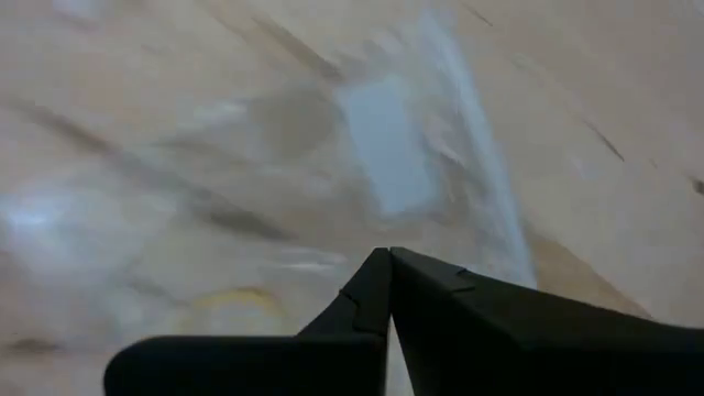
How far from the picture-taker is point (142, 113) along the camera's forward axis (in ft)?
0.379

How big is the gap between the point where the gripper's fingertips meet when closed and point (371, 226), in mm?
19

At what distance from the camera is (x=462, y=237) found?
127 mm

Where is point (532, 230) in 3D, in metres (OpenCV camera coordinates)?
(0.066, 0.011, 0.130)

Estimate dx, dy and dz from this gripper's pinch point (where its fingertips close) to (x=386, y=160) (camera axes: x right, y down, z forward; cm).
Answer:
(0.1, -3.2, 1.1)

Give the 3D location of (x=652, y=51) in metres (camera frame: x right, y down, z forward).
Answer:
(0.100, -0.049, 0.117)

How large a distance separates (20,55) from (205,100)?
5.8 cm

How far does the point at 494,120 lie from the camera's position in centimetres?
12.1

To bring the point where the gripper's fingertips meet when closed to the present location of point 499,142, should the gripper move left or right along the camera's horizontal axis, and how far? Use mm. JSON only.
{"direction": "right", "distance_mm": 40}

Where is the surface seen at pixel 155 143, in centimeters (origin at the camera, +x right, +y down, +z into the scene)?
(-6.6, -1.9, 11.8)

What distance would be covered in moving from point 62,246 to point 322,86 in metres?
0.108

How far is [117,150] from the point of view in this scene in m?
0.118

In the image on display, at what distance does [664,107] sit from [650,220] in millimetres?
41

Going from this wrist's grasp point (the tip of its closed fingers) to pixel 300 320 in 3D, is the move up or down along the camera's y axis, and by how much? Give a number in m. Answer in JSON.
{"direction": "down", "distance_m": 0.026}

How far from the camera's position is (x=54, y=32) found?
0.110m

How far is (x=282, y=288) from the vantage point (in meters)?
0.128

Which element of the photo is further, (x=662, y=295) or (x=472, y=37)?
(x=662, y=295)

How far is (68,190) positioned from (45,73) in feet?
0.125

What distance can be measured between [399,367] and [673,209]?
0.118 metres

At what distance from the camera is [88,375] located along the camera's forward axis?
0.450 feet

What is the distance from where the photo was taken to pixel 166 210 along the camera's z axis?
12.1 cm

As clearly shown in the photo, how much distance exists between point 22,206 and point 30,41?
0.054m

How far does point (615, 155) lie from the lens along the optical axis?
125mm

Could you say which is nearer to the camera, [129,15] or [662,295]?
[129,15]
